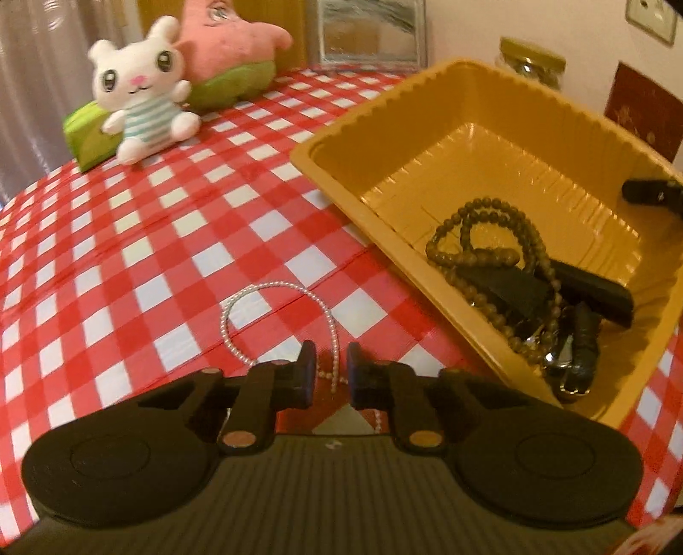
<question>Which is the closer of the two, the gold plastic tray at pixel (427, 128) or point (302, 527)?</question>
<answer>Point (302, 527).</answer>
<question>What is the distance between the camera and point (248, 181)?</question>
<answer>28.9 cm.</answer>
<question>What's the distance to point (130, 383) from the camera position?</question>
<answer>16.2 cm.</answer>
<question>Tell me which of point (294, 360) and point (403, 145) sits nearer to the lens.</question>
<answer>Point (294, 360).</answer>
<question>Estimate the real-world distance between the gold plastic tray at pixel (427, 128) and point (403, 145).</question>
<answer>3.2 cm.</answer>
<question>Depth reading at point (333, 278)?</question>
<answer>21.4 cm.</answer>
